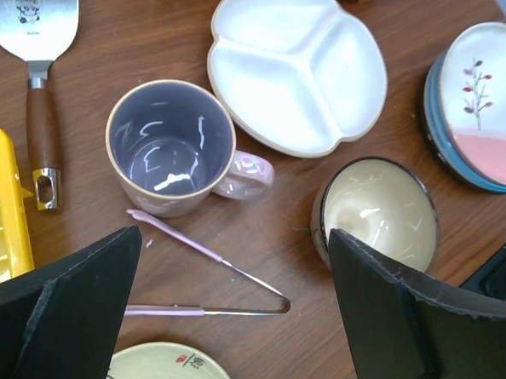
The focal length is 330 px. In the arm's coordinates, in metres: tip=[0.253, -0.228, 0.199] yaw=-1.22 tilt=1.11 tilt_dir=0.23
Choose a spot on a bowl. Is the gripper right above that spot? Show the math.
Bowl: pixel (374, 200)
Where the gripper would land: (196, 255)
Gap right in the image ≈ 0.189 m
Gap up in the image ≈ 0.059 m
Image right, in the arm's axes = (cos(yaw), sin(yaw)) = (cos(-1.22), sin(-1.22)) = (0.344, -0.939)
Image up, in the arm's axes = (-sin(yaw), cos(yaw)) = (0.939, 0.344)
Move = gap right × image right + gap up × image up = 0.189 × (0.344, -0.939) + 0.059 × (0.939, 0.344) = (0.120, -0.157) m
Goal = tip + move = (0.253, -0.228) + (0.120, -0.157) = (0.373, -0.385) m
Distance to move = √(0.120² + (-0.157)²) = 0.198 m
Lined up (within 0.02 m)? 0.198 ≥ 0.02, so no
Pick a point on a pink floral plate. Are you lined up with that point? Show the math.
Pink floral plate: pixel (480, 71)
Where the gripper would land: (196, 255)
Gap right in the image ≈ 0.337 m
Gap up in the image ≈ 0.224 m
Image right, in the arm's axes = (cos(yaw), sin(yaw)) = (cos(-1.22), sin(-1.22)) = (0.344, -0.939)
Image up, in the arm's axes = (-sin(yaw), cos(yaw)) = (0.939, 0.344)
Move = gap right × image right + gap up × image up = 0.337 × (0.344, -0.939) + 0.224 × (0.939, 0.344) = (0.326, -0.239) m
Goal = tip + move = (0.253, -0.228) + (0.326, -0.239) = (0.579, -0.467) m
Distance to move = √(0.326² + (-0.239)²) = 0.404 m
Lined up (within 0.02 m)? 0.404 ≥ 0.02, so no
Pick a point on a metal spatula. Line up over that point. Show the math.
Metal spatula: pixel (27, 13)
Where the gripper would land: (196, 255)
Gap right in the image ≈ -0.169 m
Gap up in the image ≈ 0.221 m
Image right, in the arm's axes = (cos(yaw), sin(yaw)) = (cos(-1.22), sin(-1.22)) = (0.344, -0.939)
Image up, in the arm's axes = (-sin(yaw), cos(yaw)) = (0.939, 0.344)
Move = gap right × image right + gap up × image up = -0.169 × (0.344, -0.939) + 0.221 × (0.939, 0.344) = (0.149, 0.235) m
Goal = tip + move = (0.253, -0.228) + (0.149, 0.235) = (0.402, 0.007) m
Distance to move = √(0.149² + 0.235²) = 0.278 m
Already lined up (within 0.02 m)? 0.278 ≥ 0.02, so no
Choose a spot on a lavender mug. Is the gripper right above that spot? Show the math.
Lavender mug: pixel (171, 141)
Where the gripper would land: (196, 255)
Gap right in the image ≈ -0.029 m
Gap up in the image ≈ 0.104 m
Image right, in the arm's axes = (cos(yaw), sin(yaw)) = (cos(-1.22), sin(-1.22)) = (0.344, -0.939)
Image up, in the arm's axes = (-sin(yaw), cos(yaw)) = (0.939, 0.344)
Move = gap right × image right + gap up × image up = -0.029 × (0.344, -0.939) + 0.104 × (0.939, 0.344) = (0.088, 0.063) m
Goal = tip + move = (0.253, -0.228) + (0.088, 0.063) = (0.341, -0.165) m
Distance to move = √(0.088² + 0.063²) = 0.108 m
Lined up (within 0.02 m)? 0.108 ≥ 0.02, so no
